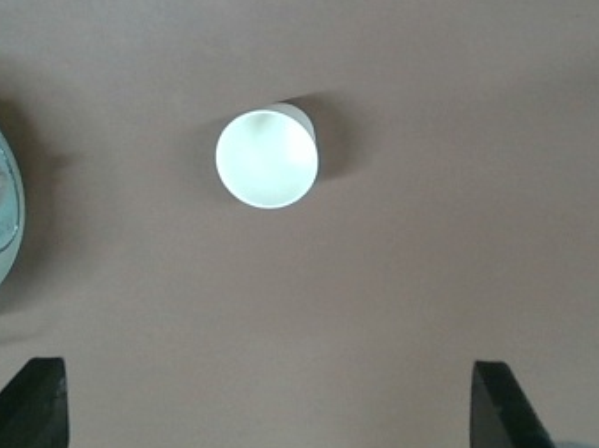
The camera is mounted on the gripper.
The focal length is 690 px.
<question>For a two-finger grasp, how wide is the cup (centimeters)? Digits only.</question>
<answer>7.5</answer>
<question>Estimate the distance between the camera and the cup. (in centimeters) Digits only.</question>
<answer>51.4</answer>
